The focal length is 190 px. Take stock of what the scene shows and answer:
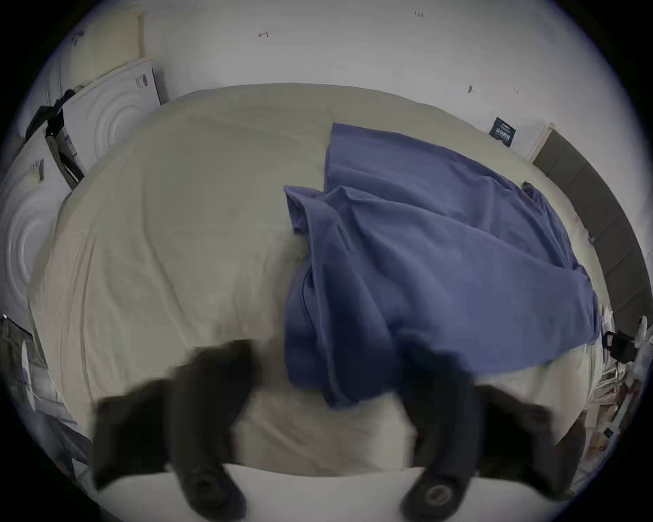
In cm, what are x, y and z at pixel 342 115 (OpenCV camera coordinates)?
(3.0, -28.7, 30.5)

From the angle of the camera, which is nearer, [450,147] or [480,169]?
[480,169]

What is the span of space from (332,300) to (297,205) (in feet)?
0.284

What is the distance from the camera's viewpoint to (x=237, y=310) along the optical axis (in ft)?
0.386

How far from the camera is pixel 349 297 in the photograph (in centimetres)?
13.3

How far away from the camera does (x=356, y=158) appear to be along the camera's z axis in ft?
0.718

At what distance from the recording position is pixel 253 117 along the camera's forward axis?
0.279 meters

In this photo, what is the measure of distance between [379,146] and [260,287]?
0.250 m

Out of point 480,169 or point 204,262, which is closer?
point 204,262

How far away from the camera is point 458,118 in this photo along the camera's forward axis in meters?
0.620

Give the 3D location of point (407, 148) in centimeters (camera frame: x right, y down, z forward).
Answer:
(12.5, -17.6, 24.8)

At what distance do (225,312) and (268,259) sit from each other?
4.9cm

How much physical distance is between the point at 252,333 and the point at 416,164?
0.279 m

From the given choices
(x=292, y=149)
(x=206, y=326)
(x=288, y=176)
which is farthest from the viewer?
(x=292, y=149)

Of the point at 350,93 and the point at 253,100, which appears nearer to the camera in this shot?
the point at 253,100

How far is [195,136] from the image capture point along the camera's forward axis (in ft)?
0.789

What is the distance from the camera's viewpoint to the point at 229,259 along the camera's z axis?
0.440ft

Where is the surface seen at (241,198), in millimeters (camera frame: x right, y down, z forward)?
(-81, -60, 165)

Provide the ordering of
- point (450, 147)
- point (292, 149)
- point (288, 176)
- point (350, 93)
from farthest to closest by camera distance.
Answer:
point (350, 93)
point (450, 147)
point (292, 149)
point (288, 176)

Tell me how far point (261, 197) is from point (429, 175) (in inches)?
8.56

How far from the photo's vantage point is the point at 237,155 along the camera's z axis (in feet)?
0.665

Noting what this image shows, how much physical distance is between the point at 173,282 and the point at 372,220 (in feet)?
0.595

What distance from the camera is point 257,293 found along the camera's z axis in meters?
0.125
